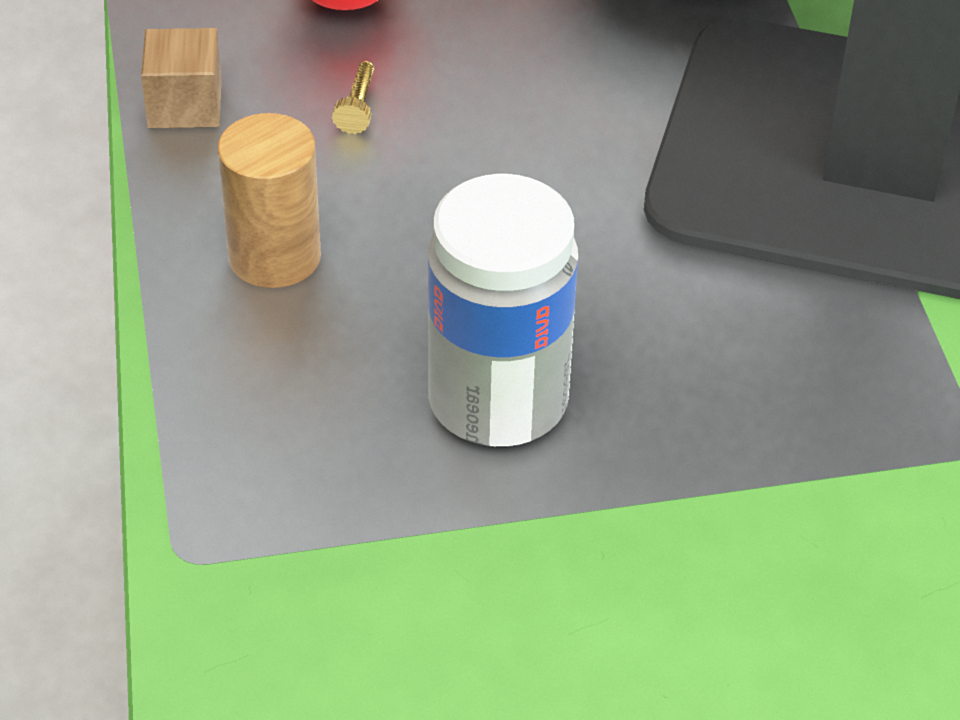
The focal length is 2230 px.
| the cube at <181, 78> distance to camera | 110.3 cm |
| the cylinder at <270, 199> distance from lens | 101.0 cm |
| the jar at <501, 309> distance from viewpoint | 91.6 cm |
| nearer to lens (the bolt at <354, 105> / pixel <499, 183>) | pixel <499, 183> |
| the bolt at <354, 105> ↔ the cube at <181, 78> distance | 8.7 cm |
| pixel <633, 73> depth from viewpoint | 116.2 cm |
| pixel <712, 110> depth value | 112.8 cm |
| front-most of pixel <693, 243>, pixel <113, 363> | pixel <693, 243> |
